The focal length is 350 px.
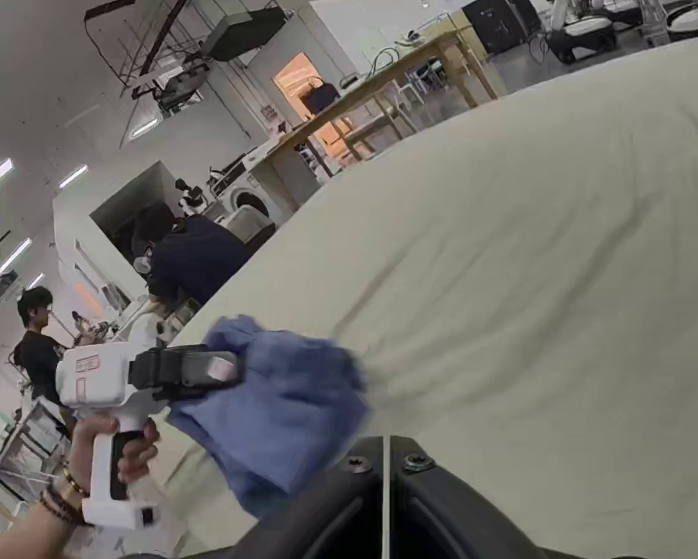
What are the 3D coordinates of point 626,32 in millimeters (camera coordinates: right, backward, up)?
(2982, -2450, 2836)

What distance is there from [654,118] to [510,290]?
13.81 inches

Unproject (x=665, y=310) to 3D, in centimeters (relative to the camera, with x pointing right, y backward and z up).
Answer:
(19.5, -15.8, -1.8)

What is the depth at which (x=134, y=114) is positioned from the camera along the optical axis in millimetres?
6243

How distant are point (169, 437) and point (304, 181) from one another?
2.725 metres

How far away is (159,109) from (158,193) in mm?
1949

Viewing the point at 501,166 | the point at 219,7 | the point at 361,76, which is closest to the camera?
the point at 501,166

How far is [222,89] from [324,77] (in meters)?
2.492

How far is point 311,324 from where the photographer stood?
1.501ft

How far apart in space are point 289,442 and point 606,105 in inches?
25.63

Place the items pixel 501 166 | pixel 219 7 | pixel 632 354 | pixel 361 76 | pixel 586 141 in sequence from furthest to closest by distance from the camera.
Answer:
pixel 219 7 > pixel 361 76 > pixel 501 166 > pixel 586 141 > pixel 632 354

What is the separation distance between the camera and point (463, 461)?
0.183 metres

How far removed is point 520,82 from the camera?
3.206 metres

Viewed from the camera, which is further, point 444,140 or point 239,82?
point 239,82

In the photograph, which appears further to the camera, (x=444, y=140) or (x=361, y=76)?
(x=361, y=76)

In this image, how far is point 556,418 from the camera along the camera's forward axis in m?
0.164

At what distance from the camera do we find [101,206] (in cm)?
596.8

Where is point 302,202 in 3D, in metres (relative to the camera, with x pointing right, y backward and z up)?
(-0.390, -2.873, 0.635)

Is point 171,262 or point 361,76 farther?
point 361,76

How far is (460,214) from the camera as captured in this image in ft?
1.447

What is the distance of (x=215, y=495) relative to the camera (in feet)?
0.994

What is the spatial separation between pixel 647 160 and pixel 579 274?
189 mm

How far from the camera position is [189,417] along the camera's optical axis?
328 millimetres
